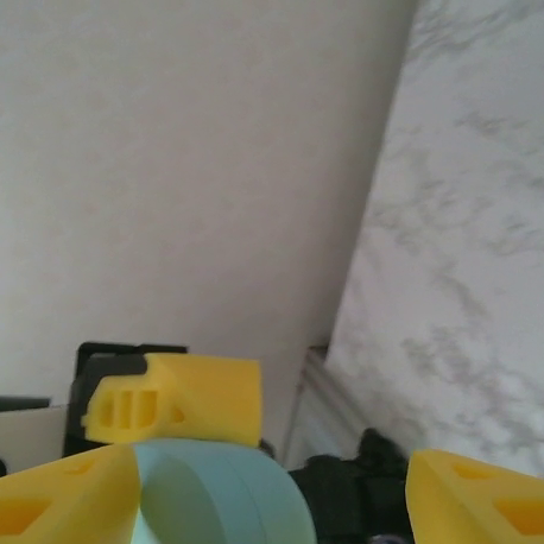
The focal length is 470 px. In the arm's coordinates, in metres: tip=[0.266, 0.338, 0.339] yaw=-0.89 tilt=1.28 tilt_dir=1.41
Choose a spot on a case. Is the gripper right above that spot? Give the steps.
Case: pixel (229, 512)
Going straight down, the gripper lands at: (277, 461)
Offset right in the picture ~ 0.006 m (as if seen from straight overhead; perspective puts the point's pixel left of the landing spot)
Offset up in the picture ~ -0.009 m
Picture right, in the arm's axes = (cos(yaw), sin(yaw)) = (cos(-0.89), sin(-0.89)) = (0.629, -0.777)
Picture up, in the arm's axes = (-sin(yaw), cos(yaw)) = (0.777, 0.629)
Move = offset right * picture right + offset up * picture up = 0.006 * (0.629, -0.777) + (-0.009) * (0.777, 0.629) = (-0.003, -0.010) m
Goal = tip + move = (0.266, 0.338) + (-0.003, -0.010) = (0.263, 0.328) m
Distance to move = sqrt((-0.003)**2 + (-0.010)**2) = 0.010 m
Lined up (within 0.02 m)? 0.010 < 0.02, so yes
